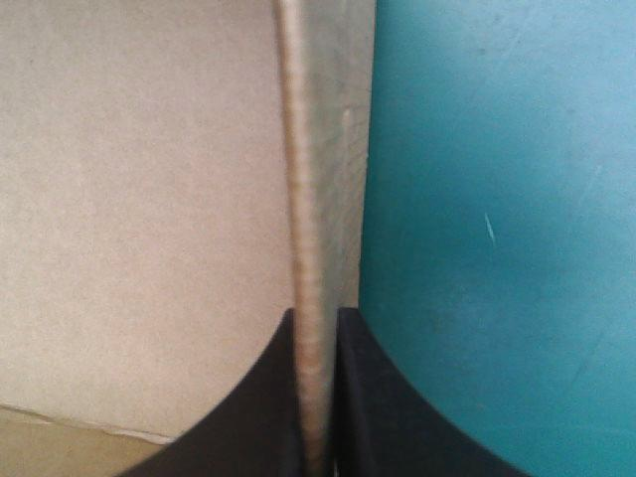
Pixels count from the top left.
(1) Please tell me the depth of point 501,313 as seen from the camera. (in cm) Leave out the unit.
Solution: 17
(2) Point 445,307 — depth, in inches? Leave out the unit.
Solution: 7
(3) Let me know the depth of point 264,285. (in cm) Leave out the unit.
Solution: 19
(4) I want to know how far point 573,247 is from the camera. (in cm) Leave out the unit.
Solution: 16
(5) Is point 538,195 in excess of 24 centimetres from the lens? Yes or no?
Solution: no
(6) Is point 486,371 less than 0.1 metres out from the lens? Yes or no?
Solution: no
